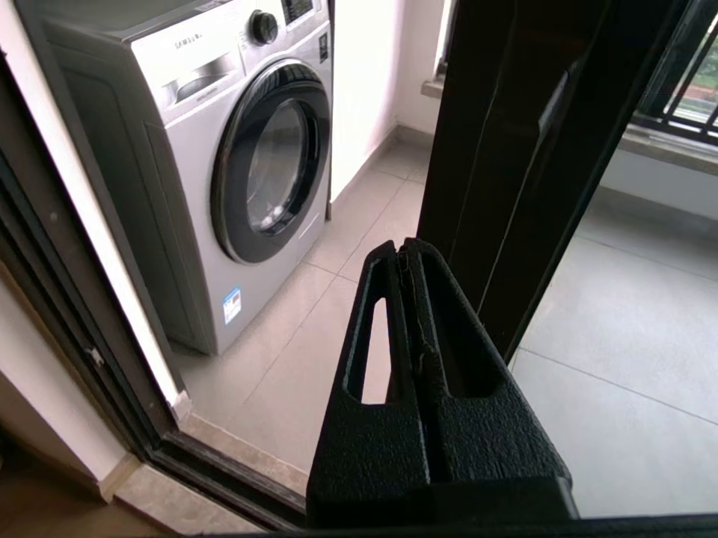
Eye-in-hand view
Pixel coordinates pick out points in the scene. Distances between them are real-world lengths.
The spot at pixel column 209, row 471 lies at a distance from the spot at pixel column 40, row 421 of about 0.39 metres.
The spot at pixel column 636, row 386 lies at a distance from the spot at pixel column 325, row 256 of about 1.01 metres.
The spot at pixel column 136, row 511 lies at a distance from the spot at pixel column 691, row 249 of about 1.89 metres.
